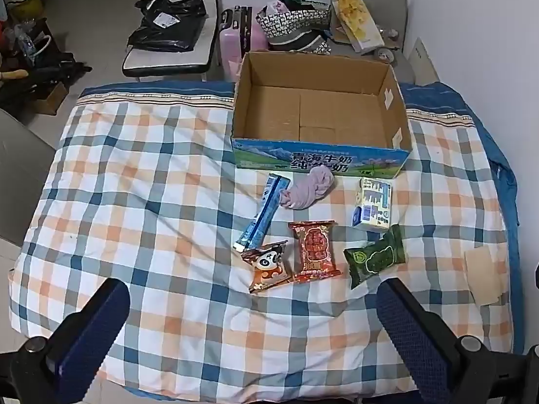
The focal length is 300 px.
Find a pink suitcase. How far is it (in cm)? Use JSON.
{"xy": [235, 36], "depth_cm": 122.4}
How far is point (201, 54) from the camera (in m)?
1.238
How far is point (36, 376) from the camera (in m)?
0.053
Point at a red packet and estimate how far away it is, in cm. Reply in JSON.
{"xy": [314, 249], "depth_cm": 50.9}
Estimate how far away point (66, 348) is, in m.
0.068
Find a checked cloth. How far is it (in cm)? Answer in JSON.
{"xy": [161, 201], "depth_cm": 56.9}
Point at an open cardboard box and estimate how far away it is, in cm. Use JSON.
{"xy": [317, 153], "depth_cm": 52.2}
